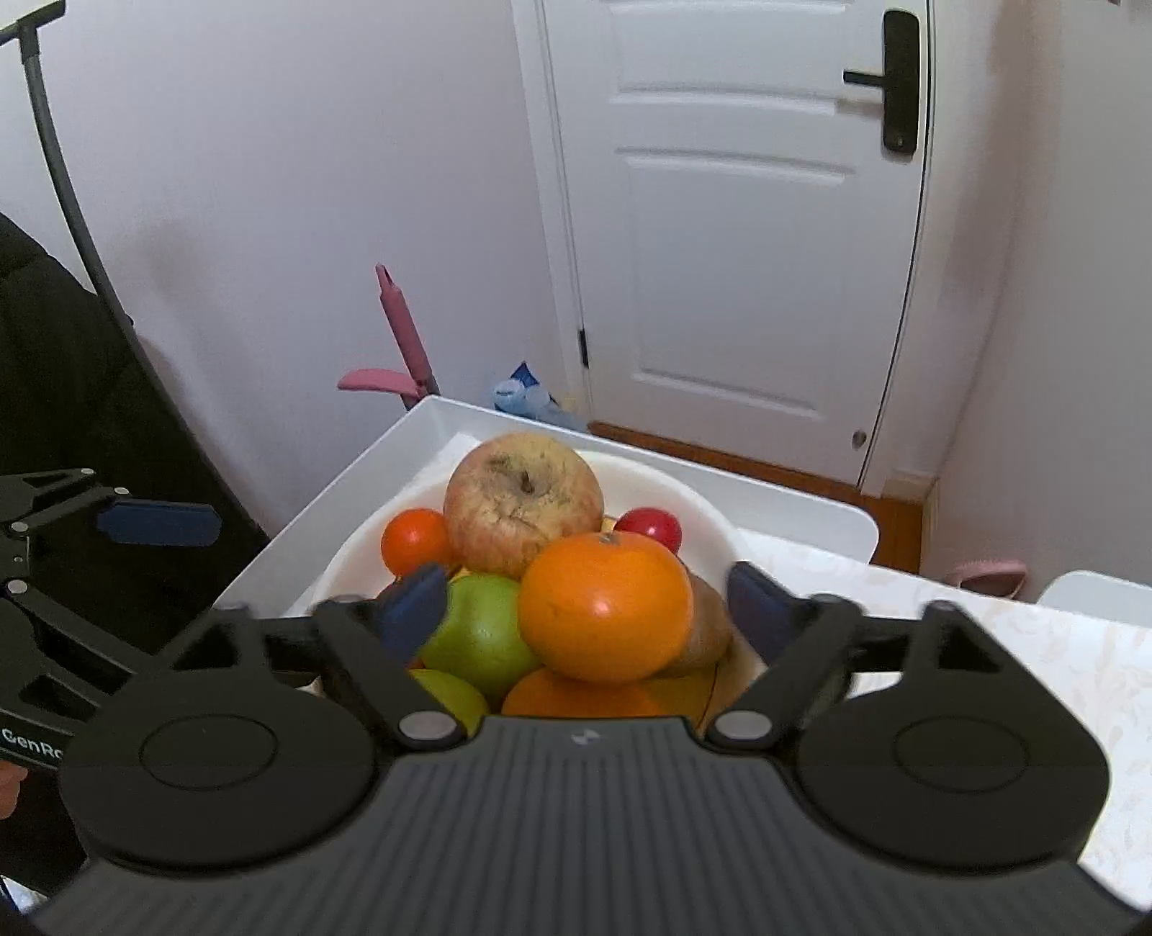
[request] The large orange at (605,603) — how wide is it in reality? Report lengths in m. Digits only.
[reply] 0.055
[request] Which is nearer to the camera, would you say: the white oval fruit bowl or the large orange at (605,603)?
[reply] large orange
